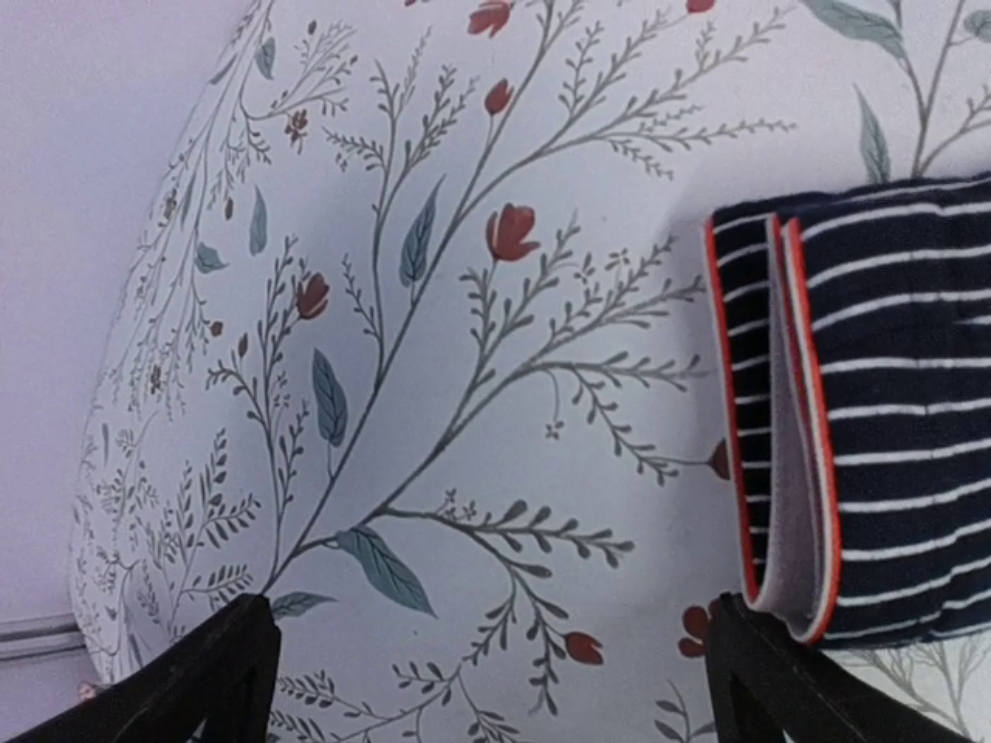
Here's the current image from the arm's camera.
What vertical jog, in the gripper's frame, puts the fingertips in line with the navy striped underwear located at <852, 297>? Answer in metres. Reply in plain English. Should be 0.068 metres up.
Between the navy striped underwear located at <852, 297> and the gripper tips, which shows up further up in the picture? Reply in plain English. In the picture, the navy striped underwear located at <852, 297> appears further up.
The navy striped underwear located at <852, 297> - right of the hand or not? yes
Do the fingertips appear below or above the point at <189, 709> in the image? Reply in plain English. In the image, the fingertips are above the point at <189, 709>.
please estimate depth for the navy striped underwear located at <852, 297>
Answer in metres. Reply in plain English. 0.065 metres from the camera.
